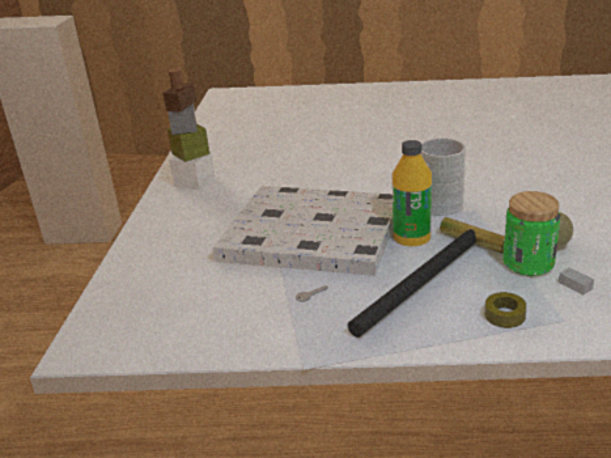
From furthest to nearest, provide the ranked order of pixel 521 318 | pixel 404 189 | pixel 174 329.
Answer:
pixel 404 189 → pixel 174 329 → pixel 521 318

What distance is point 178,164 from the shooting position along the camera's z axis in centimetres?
128.6

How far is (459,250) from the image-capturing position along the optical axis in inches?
39.53

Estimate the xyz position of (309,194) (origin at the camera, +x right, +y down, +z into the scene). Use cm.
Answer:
(0.7, -6.0, 118.8)

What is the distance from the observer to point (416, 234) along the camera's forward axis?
1049 millimetres

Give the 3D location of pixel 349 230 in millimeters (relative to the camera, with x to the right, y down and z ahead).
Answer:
(70, 3, 1067)

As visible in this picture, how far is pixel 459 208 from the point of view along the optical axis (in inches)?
44.93

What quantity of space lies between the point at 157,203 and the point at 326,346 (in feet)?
1.723

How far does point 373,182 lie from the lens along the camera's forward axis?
1.269 m

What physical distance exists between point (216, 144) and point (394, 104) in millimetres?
445

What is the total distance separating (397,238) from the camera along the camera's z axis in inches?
42.09

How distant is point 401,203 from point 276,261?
206 millimetres

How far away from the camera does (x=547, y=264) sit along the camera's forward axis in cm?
95.0

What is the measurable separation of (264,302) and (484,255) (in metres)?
0.337

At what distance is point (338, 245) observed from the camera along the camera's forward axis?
1.032m

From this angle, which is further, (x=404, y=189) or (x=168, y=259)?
(x=168, y=259)

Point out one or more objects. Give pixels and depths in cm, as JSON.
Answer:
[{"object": "box", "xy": [310, 230], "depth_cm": 107.7}, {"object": "block", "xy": [179, 97], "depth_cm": 121.7}]

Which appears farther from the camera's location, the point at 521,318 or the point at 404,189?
the point at 404,189
